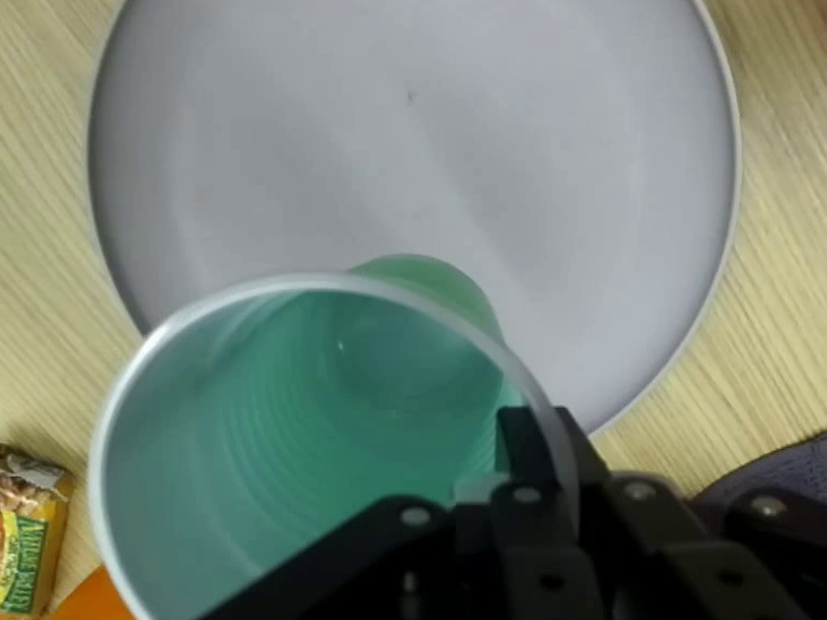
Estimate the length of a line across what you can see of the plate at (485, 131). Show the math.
Real size ≈ 27.1 cm
Edges: (92, 213), (734, 213)
Apparent size = 734 - 92 = 642 px
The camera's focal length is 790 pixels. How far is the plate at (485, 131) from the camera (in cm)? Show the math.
Distance from the camera = focal length * real size / apparent size = 790 * 27.1 / 642 = 33.3 cm
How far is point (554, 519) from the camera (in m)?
0.121
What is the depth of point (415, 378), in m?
0.255
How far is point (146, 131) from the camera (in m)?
0.335
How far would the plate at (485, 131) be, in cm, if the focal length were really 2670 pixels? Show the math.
Distance from the camera = focal length * real size / apparent size = 2670 * 27.1 / 642 = 112.7 cm
